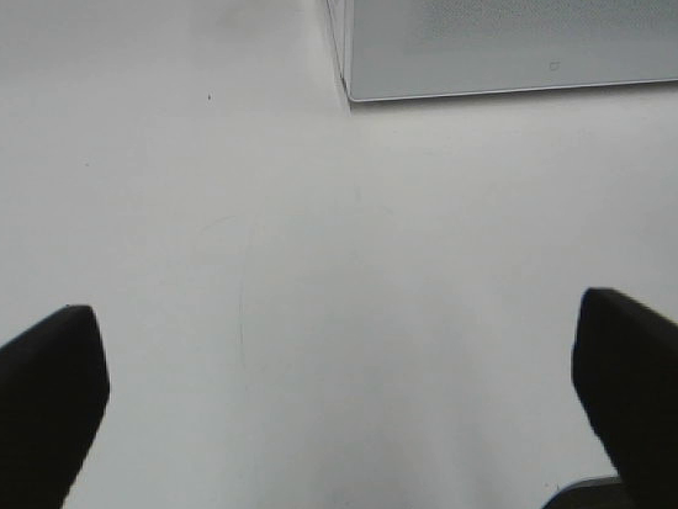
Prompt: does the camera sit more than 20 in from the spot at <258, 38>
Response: Yes

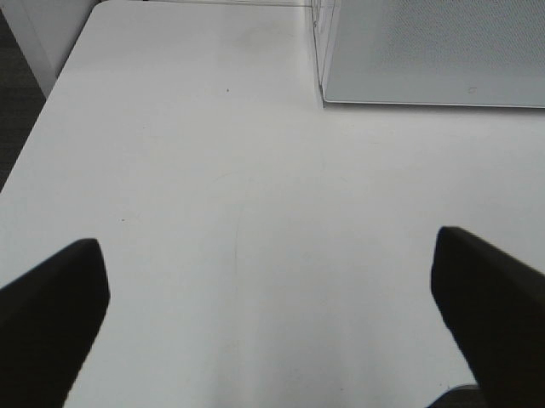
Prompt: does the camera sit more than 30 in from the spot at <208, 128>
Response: No

